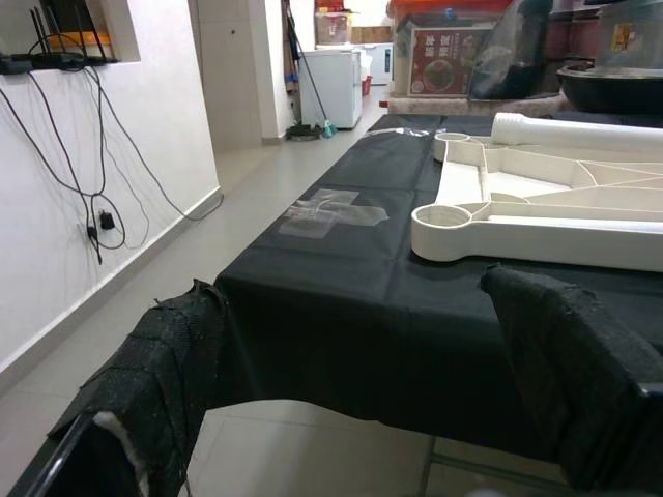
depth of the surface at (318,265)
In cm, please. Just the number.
37.7
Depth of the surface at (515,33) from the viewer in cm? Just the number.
121.2
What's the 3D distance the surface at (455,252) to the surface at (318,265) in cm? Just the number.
12.0
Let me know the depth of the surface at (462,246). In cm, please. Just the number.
37.0
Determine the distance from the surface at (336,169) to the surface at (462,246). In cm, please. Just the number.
31.6
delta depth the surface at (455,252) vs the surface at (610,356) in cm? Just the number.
30.8
